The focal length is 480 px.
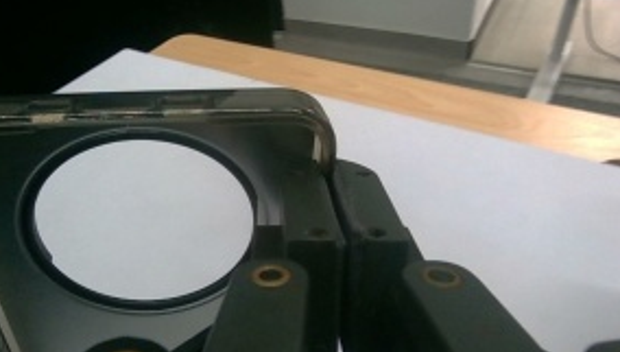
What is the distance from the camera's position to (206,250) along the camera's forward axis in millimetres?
333

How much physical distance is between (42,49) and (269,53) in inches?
28.81

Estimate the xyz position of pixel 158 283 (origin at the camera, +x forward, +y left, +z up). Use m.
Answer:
(0.312, 0.102, -0.072)

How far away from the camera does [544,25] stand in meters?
2.04

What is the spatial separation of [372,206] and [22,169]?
7.6 cm

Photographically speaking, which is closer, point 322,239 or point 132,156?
point 322,239

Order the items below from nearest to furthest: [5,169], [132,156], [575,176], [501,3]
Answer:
[5,169] → [575,176] → [132,156] → [501,3]

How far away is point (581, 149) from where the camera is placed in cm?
41.9

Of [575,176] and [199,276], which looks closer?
[199,276]

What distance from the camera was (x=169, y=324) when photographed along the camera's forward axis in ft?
0.47

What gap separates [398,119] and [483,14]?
1.73 meters

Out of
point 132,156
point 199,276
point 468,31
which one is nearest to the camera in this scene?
point 199,276

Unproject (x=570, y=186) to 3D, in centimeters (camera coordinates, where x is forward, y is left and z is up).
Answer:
(35.7, -19.0, -0.8)

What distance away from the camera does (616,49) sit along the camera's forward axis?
1.81 meters

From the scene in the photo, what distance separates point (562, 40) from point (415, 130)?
5.022ft

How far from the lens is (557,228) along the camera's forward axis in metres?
0.33

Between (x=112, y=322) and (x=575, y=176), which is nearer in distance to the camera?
(x=112, y=322)

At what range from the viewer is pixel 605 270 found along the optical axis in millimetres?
302

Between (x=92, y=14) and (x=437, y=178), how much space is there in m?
1.09

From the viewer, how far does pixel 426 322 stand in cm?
6.4

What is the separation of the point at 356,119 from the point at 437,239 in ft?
0.50

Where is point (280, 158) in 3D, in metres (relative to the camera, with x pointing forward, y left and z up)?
(0.108, 0.007, 0.004)

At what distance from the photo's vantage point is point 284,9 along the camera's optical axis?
81.36 inches
